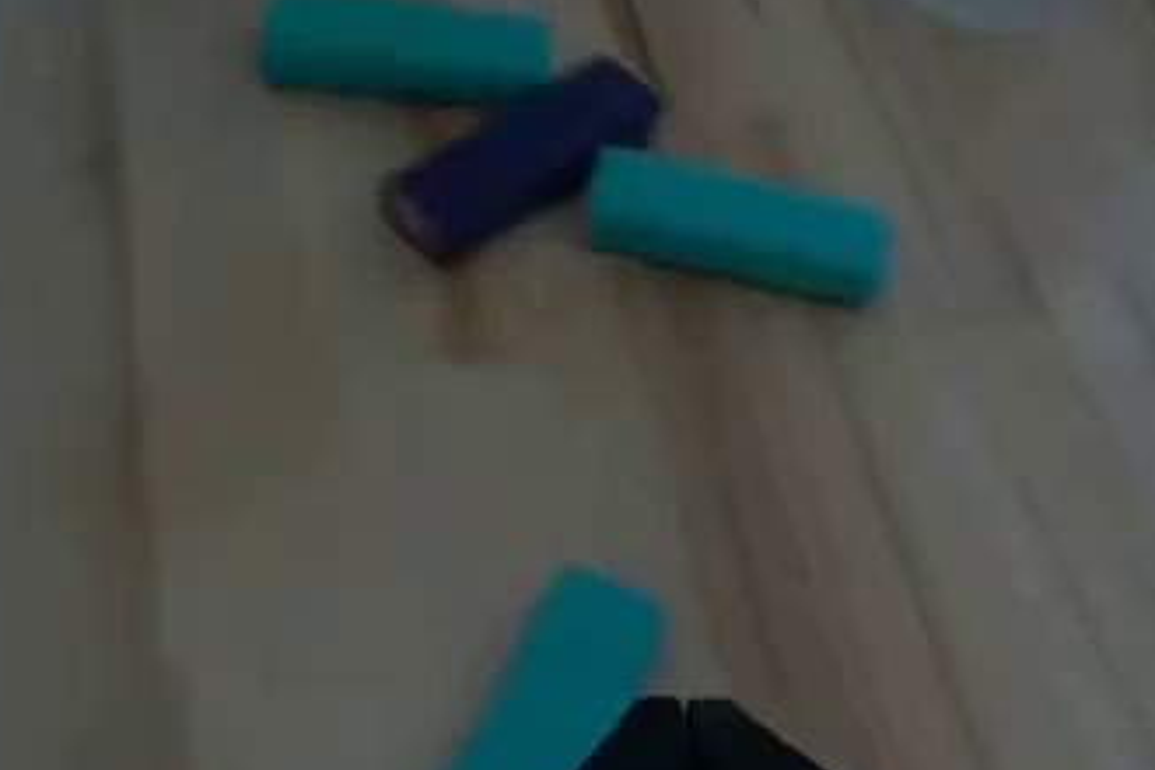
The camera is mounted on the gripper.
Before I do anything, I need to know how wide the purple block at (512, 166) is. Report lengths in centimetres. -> 2.6 cm
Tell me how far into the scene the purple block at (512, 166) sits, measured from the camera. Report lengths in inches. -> 11.0 in
